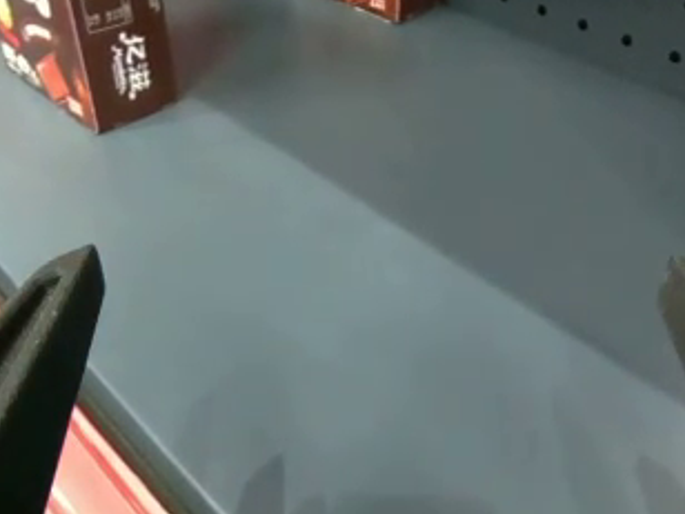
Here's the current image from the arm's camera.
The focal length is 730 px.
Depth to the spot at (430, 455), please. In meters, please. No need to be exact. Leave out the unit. 0.19
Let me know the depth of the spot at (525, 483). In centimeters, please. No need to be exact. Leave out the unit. 19
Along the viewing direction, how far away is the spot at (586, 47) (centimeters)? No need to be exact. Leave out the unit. 36
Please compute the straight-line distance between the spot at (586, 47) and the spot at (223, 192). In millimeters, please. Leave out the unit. 199
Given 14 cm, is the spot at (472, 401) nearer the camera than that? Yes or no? no
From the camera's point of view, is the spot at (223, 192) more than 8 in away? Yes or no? yes
